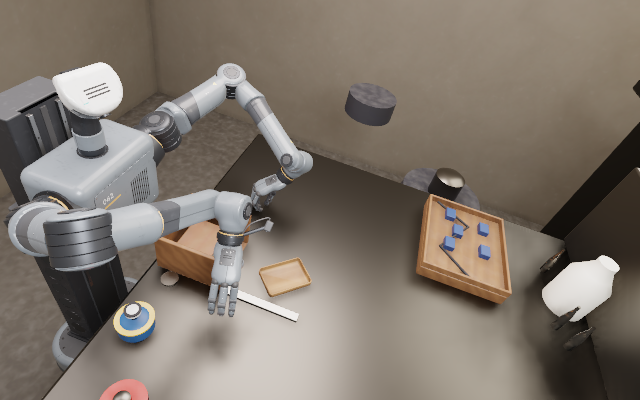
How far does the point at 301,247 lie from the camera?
4.171 feet

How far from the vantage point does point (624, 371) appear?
1.073 metres

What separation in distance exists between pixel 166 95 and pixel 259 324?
9.187ft

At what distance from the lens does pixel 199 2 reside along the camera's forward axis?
8.828 ft

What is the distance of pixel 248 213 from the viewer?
903 mm

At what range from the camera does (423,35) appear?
2.412m

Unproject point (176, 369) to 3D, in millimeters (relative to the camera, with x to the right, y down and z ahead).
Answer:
(-349, 412, 920)

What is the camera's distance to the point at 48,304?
180.5 centimetres

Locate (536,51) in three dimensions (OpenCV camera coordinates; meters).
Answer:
(1.309, -0.898, 2.290)

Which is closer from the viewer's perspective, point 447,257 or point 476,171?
point 447,257

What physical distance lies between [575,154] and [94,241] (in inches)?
116.10

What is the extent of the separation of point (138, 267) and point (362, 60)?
192.9 cm

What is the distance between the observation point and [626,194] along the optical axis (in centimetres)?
131.4

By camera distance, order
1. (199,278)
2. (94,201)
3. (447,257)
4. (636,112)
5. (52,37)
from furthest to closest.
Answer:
(636,112) → (52,37) → (447,257) → (199,278) → (94,201)

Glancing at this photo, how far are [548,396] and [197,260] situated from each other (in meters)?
1.054

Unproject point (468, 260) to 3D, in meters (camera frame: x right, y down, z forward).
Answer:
(0.519, 0.212, 1.325)

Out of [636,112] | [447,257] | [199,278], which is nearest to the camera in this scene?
[199,278]

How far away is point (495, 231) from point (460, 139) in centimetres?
147.0

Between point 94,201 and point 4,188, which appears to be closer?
point 94,201

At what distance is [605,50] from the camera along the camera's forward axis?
7.181 ft

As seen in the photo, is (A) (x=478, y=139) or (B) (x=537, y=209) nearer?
(A) (x=478, y=139)

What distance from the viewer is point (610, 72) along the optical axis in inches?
88.56

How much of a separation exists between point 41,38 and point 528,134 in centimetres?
304.6
